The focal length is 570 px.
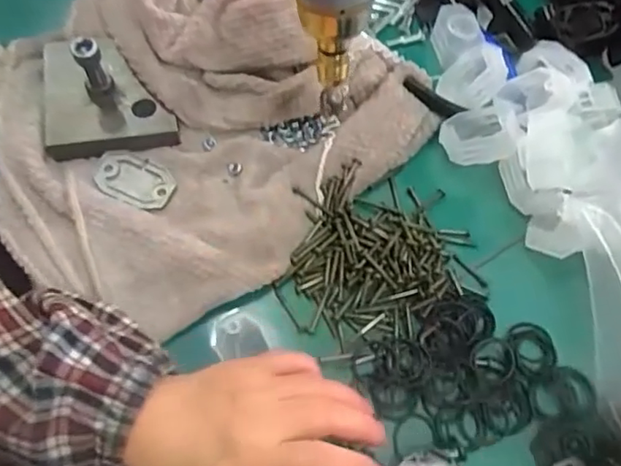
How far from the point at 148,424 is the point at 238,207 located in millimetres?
163

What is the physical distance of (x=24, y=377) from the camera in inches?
12.22

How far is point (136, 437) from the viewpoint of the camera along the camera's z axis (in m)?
0.306

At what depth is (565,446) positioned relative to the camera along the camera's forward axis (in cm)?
37.7

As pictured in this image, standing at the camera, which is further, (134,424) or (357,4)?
(134,424)

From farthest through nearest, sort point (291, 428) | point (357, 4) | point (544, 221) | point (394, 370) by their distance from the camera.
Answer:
point (544, 221)
point (394, 370)
point (291, 428)
point (357, 4)

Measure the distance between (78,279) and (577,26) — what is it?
0.451 m

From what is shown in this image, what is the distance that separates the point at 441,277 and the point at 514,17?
0.242 m

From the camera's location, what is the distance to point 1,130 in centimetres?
41.6

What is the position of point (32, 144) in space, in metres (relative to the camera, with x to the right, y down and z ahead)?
(-0.200, -0.064, 0.413)

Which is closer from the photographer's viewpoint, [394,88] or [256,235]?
[256,235]

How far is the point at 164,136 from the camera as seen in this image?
1.393 ft

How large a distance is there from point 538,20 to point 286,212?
292mm

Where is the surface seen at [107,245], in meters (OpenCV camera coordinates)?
(-0.140, 0.008, 0.396)

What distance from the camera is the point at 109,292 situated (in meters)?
0.383

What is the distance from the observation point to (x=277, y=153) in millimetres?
434

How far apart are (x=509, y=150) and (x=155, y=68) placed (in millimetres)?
269

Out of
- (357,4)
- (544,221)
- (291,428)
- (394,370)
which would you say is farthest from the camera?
(544,221)

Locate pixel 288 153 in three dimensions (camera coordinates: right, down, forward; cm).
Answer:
(-1.7, -6.0, 43.4)

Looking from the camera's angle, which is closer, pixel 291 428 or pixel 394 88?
pixel 291 428

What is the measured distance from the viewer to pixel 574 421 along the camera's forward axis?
383 millimetres

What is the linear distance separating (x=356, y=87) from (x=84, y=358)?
0.268 meters

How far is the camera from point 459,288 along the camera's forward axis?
0.413 m
